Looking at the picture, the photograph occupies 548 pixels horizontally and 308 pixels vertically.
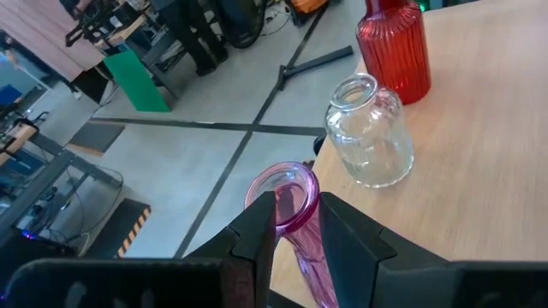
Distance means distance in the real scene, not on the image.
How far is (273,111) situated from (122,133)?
2296mm

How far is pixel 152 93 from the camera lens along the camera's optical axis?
3.085m

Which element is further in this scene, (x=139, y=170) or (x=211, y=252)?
(x=139, y=170)

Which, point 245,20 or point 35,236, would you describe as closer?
point 35,236

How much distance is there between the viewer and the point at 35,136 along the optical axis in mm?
2165

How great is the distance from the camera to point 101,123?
3938mm

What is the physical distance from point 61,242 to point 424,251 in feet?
9.727

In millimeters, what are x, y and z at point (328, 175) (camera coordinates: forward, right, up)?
(279, 53, -20)

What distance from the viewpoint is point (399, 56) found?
0.832 feet

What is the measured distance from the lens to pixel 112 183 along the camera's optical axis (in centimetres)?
265.8

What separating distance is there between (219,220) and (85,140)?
314.1 cm

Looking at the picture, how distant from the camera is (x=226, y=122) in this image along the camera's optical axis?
2.423 metres

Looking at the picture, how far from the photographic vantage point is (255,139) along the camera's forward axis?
2088 millimetres

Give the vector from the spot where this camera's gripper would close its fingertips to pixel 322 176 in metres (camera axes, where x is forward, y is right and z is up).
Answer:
(0.173, 0.037, -0.002)

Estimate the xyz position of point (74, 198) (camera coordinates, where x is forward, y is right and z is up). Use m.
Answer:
(2.799, -2.058, -0.436)

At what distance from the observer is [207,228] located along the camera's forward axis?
1763mm

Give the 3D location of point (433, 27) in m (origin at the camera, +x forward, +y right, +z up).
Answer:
(0.335, 0.192, 0.157)

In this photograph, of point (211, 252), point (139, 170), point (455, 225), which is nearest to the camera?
point (211, 252)

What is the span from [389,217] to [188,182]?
209.1 cm

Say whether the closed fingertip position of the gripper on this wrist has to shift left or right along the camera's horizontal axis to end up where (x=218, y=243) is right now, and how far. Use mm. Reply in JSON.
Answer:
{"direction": "left", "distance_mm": 24}

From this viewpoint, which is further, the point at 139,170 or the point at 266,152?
the point at 139,170

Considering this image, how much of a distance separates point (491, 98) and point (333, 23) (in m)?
2.714

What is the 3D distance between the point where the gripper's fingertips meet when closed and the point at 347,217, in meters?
0.031

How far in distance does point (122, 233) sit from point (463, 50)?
8.001ft

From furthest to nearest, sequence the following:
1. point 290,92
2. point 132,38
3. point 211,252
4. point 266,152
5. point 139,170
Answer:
point 132,38
point 139,170
point 290,92
point 266,152
point 211,252

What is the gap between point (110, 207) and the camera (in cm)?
248.7

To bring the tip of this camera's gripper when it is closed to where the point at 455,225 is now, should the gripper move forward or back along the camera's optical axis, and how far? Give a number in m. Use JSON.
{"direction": "forward", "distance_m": 0.090}
